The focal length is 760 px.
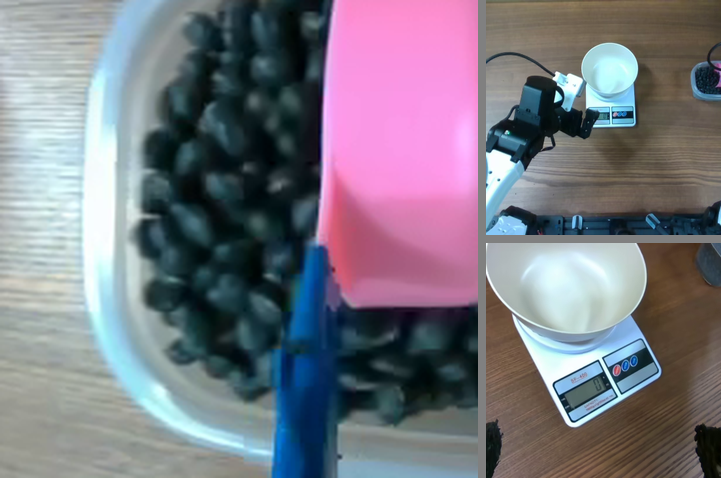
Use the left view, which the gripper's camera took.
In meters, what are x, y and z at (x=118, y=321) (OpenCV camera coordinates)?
(-0.027, 0.019, 0.174)

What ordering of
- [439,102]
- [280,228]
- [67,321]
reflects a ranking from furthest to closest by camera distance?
[67,321] → [280,228] → [439,102]

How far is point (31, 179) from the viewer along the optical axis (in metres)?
0.28

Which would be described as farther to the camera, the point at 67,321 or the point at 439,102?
the point at 67,321

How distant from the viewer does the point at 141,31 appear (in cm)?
17.4

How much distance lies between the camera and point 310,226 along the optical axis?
160mm

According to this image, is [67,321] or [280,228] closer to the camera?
[280,228]

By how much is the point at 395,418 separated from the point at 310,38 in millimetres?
83

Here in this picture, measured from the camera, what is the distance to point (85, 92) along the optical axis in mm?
269

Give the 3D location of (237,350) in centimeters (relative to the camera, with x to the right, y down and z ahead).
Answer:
(0.0, 2.5, 17.0)

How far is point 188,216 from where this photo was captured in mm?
168

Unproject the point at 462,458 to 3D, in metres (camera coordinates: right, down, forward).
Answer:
(0.046, 0.045, 0.150)

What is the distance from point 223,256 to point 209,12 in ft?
0.18

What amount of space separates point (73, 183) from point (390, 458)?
159 millimetres

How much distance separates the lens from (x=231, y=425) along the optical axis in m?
0.17

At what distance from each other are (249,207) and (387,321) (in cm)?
4.0

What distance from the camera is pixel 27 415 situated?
27.5 centimetres

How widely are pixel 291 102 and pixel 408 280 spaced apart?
0.05 meters

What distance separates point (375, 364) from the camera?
16.8 cm

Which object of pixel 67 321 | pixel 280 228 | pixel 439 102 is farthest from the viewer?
pixel 67 321

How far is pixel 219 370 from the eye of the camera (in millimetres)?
170

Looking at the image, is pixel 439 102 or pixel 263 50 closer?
pixel 439 102

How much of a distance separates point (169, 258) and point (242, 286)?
1.7 cm
